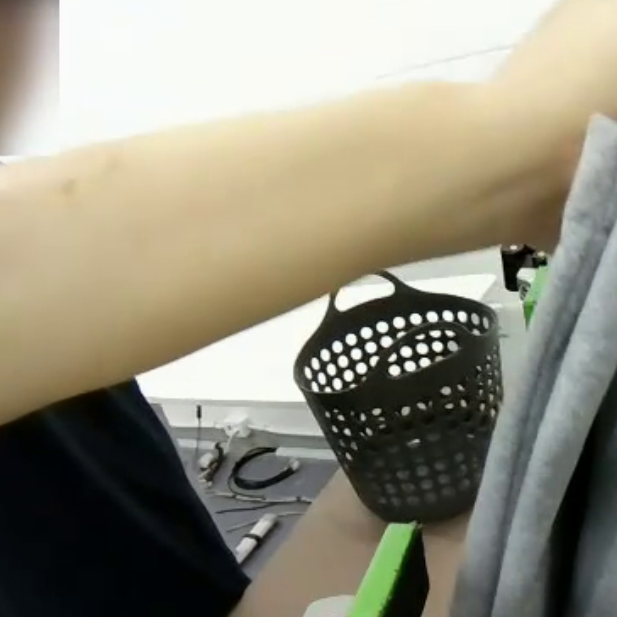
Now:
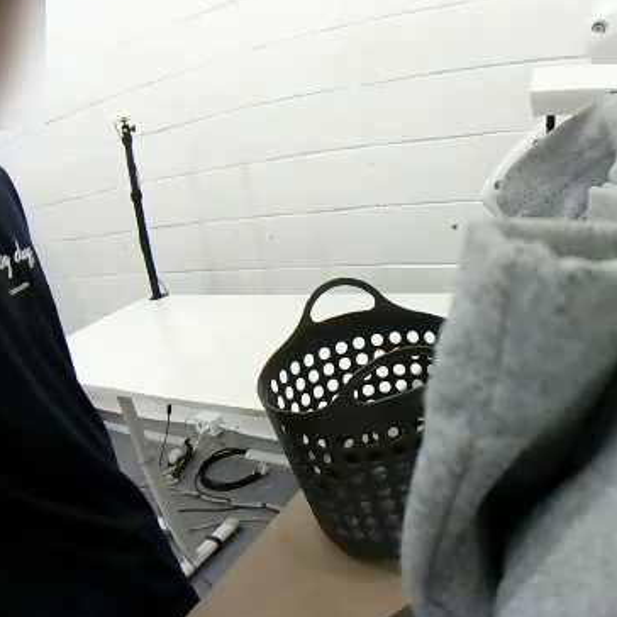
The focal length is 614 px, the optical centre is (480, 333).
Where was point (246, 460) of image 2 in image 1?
[277, 457]
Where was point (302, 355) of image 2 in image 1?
[330, 342]
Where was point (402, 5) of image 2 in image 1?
[390, 2]
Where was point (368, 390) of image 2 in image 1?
[394, 371]
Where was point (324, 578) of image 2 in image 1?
[368, 546]
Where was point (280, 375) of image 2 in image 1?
[312, 362]
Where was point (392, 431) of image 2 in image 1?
[420, 405]
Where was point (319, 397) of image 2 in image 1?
[349, 380]
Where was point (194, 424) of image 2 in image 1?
[223, 428]
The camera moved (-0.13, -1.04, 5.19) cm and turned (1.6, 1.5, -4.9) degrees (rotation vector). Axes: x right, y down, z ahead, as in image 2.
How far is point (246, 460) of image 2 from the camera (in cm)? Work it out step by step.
Match in image 1: (277, 457)
Lens distortion: too large to triangulate
Depth: about 240.2 cm
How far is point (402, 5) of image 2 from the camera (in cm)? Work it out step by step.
Match in image 1: (390, 2)
Lens distortion: too large to triangulate
Depth: about 157.9 cm
